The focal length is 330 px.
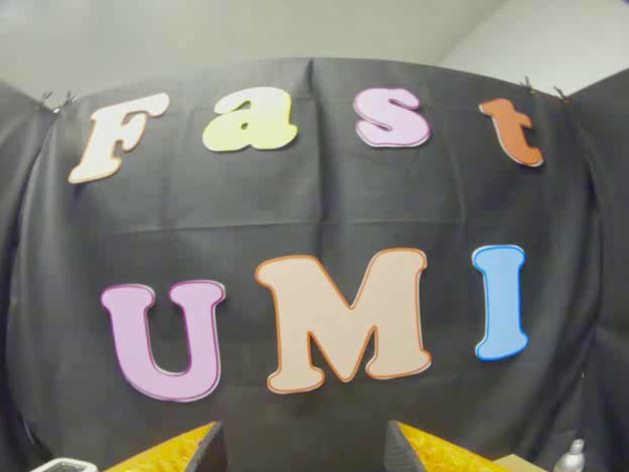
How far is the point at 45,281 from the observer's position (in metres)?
0.60

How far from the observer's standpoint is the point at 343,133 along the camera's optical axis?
0.74 meters

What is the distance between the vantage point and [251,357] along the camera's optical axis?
588 mm

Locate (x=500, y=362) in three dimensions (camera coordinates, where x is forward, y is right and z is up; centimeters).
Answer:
(62.4, 43.8, -31.6)

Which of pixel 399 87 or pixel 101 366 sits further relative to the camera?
pixel 399 87

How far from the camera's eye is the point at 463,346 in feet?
2.06

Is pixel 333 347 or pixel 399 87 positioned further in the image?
pixel 399 87

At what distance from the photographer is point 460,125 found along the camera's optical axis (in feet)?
2.58

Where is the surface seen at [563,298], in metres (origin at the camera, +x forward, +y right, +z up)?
(0.668, 0.649, -0.148)

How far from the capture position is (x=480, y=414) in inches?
23.10

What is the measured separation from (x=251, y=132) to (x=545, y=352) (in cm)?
94.5

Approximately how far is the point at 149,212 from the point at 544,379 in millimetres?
1064

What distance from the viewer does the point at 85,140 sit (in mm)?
709

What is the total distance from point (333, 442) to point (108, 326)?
1.839 ft

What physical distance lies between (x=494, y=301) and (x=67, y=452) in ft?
3.78

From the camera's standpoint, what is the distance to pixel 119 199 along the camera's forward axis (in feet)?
2.18
